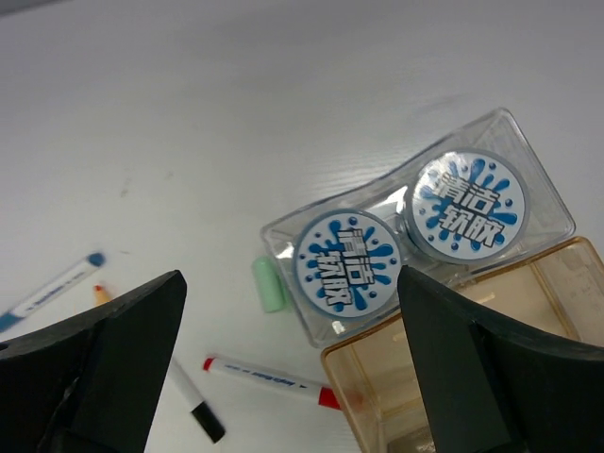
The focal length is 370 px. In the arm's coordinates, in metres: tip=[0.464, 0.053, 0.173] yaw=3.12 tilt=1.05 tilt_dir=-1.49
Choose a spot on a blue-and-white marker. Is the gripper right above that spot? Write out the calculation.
Blue-and-white marker: at (85, 268)
Where the gripper would land: (316, 281)
Offset right in the image ≈ -0.208 m
Offset up in the image ≈ 0.016 m
Image right, in the arm's axes = (cos(yaw), sin(yaw)) = (cos(3.12), sin(3.12)) = (-1.000, 0.022)
Image up, in the arm's axes = (-sin(yaw), cos(yaw)) = (-0.022, -1.000)
Move = offset right × image right + offset up × image up = -0.208 × (-1.000, 0.022) + 0.016 × (-0.022, -1.000) = (0.208, -0.021) m
Goal = tip + move = (0.464, 0.053) + (0.208, -0.021) = (0.672, 0.032) m
Distance to move = √(0.208² + (-0.021)²) = 0.209 m
Lined up (within 0.02 m)? 0.209 ≥ 0.02, so no
